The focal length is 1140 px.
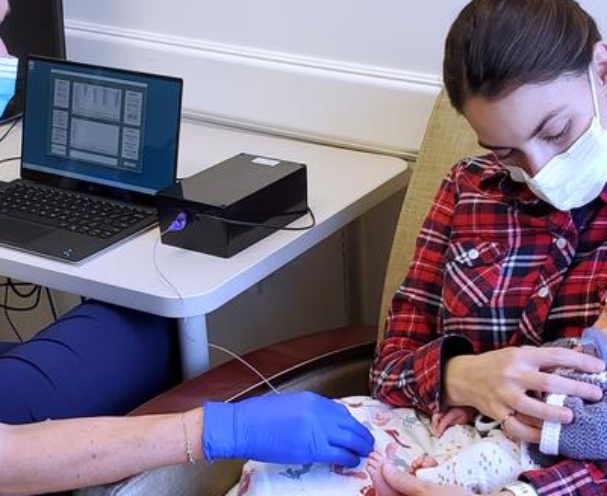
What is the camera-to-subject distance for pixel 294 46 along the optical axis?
2.07 m

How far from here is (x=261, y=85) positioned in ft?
6.91

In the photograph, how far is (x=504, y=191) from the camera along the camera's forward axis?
1.47 meters

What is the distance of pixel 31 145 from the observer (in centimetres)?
189

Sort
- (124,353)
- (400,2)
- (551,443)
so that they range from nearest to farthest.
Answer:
(551,443) < (124,353) < (400,2)

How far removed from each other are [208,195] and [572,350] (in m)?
0.60

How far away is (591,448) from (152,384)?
2.21ft

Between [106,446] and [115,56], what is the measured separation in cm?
116

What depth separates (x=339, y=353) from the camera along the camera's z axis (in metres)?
1.64

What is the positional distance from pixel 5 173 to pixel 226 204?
542 millimetres

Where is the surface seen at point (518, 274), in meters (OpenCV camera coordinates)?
(0.27, 0.03, 1.44)

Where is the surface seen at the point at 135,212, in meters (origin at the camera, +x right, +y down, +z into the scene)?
(-0.26, -0.06, 1.78)

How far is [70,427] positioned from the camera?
4.27 feet

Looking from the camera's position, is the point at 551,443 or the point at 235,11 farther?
the point at 235,11

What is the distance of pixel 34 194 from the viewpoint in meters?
1.85

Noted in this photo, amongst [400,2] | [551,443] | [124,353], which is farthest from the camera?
[400,2]

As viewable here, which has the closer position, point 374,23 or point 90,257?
point 90,257

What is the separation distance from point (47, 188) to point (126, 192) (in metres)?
0.15

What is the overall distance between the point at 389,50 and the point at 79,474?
998 millimetres

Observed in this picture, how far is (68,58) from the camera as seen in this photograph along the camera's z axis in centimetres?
234

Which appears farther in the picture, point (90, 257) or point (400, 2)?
point (400, 2)

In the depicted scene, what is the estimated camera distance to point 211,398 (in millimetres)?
1467

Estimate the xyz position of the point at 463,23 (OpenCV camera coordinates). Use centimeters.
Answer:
(18, -26, 132)
